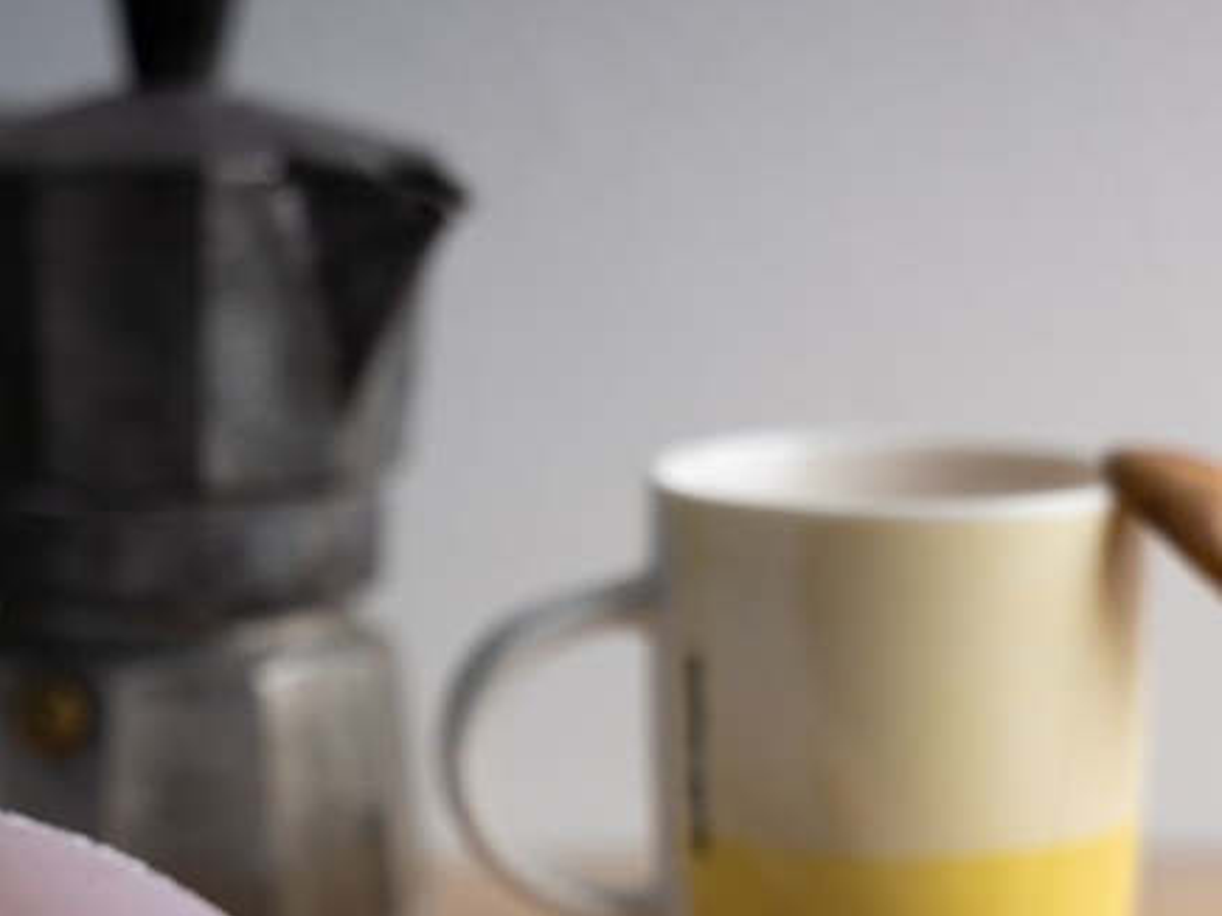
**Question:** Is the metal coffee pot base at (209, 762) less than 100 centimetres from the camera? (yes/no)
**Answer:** yes

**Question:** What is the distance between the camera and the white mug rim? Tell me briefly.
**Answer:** Maybe 77.1 centimetres.

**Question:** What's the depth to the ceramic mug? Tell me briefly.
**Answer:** About 72.2 centimetres from the camera.

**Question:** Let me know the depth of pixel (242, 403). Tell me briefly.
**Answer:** About 77.1 centimetres.

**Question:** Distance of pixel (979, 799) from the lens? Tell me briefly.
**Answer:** About 72.4 centimetres.

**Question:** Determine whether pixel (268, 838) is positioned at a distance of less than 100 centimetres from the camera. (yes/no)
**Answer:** yes

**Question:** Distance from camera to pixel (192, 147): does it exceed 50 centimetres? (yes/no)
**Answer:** yes

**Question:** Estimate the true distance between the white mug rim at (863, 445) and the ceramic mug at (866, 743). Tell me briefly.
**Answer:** The distance is about 7.1 centimetres.

